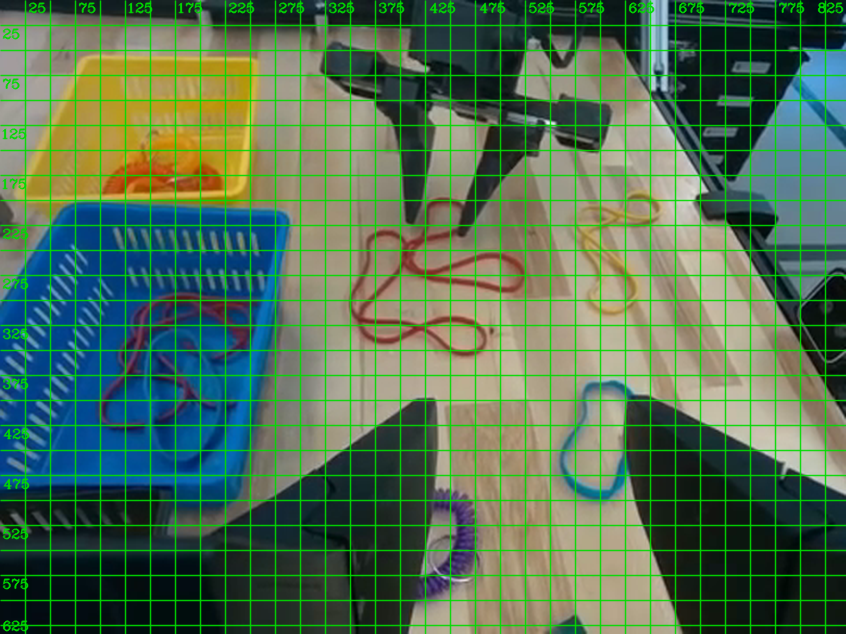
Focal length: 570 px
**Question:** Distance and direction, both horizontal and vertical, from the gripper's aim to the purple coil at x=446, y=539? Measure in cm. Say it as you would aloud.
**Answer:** left by three centimetres, then down by thirteen centimetres

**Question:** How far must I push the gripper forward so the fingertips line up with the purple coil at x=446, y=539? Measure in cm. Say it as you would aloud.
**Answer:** eleven centimetres

